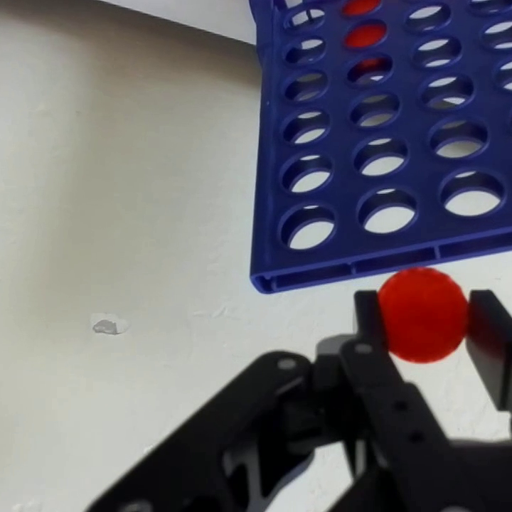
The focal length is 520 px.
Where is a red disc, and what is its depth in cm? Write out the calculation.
Location: (419, 296)
Edge pixels: (416, 268), (435, 360)
Span in the image = sqrt((435 - 416)**2 + (360 - 268)**2) = 94 px
Real span ~ 3.0 cm
Depth = focal length * real span / span in the image = 520 * 3.0 / 94 = 16.6 cm
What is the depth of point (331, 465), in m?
0.31
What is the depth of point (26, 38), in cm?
39.1
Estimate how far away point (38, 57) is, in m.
0.39
